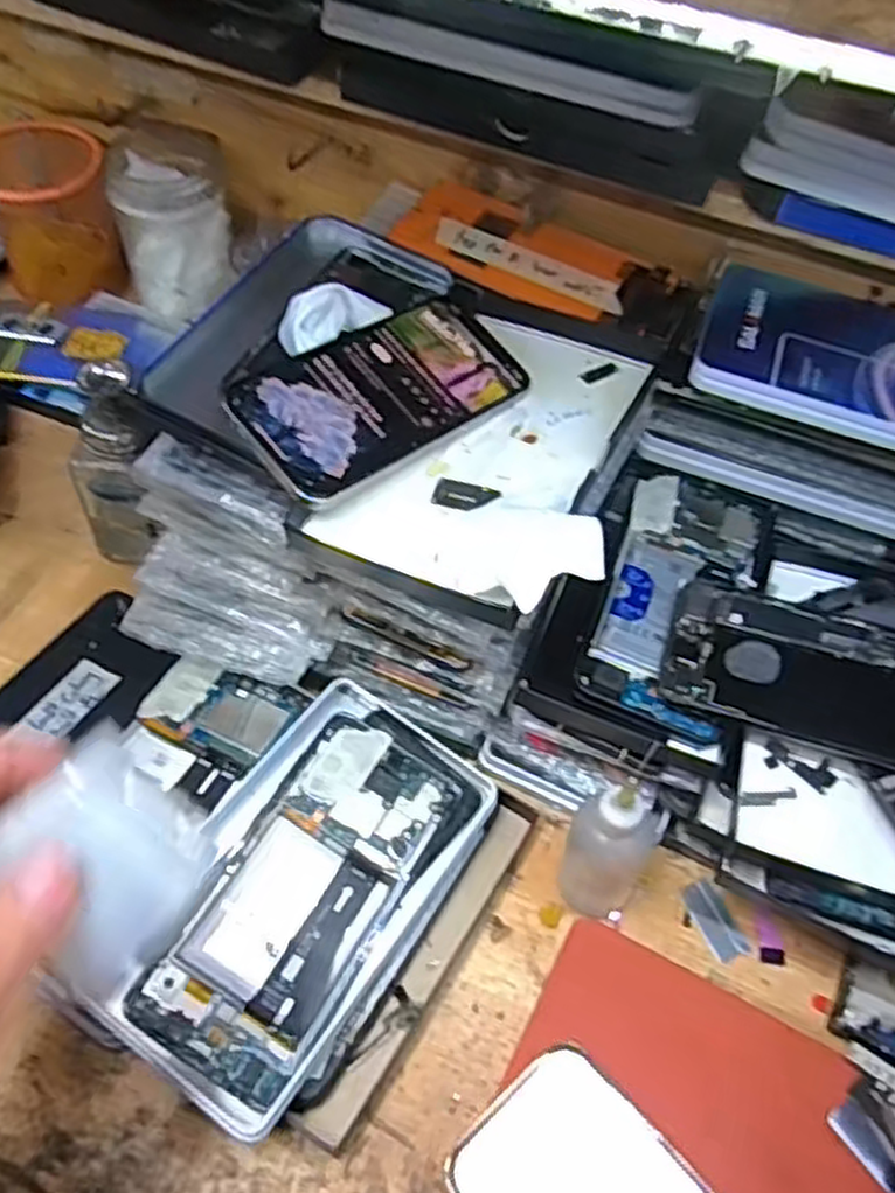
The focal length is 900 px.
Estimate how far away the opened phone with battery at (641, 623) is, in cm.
47.4
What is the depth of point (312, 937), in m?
0.395
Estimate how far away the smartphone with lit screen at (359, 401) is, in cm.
43.2
